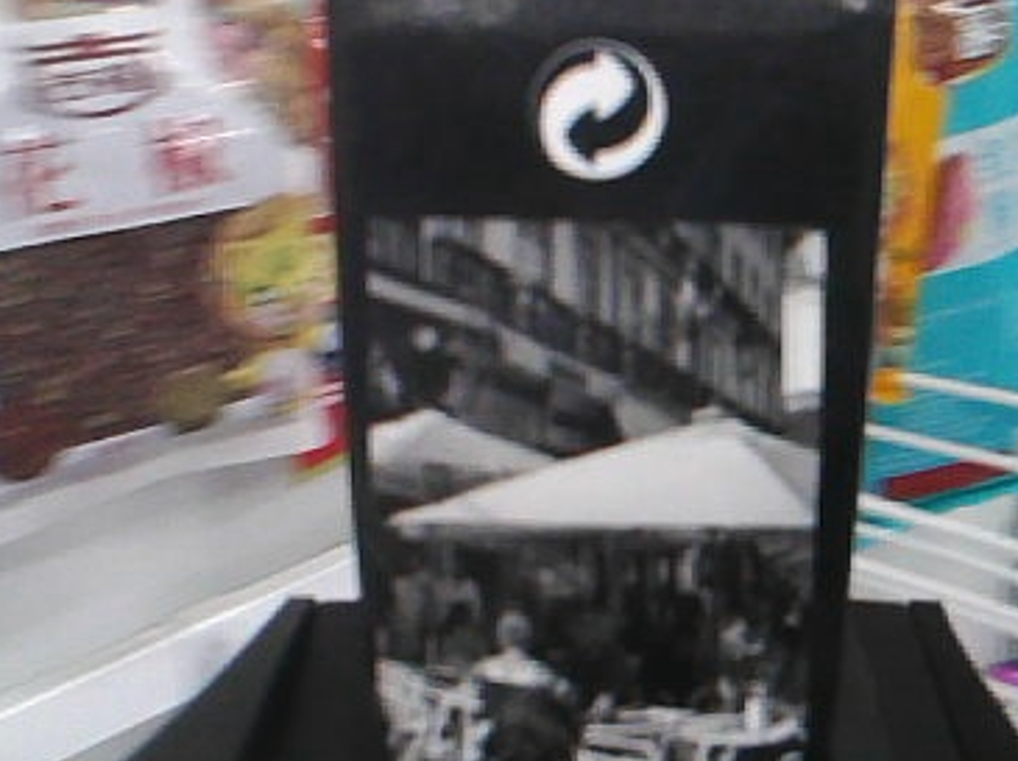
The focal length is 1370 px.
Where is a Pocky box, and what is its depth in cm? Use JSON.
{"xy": [612, 87], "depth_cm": 7.6}
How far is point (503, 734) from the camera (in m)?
0.086
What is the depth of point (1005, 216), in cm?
70.6
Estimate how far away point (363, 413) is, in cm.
8.1
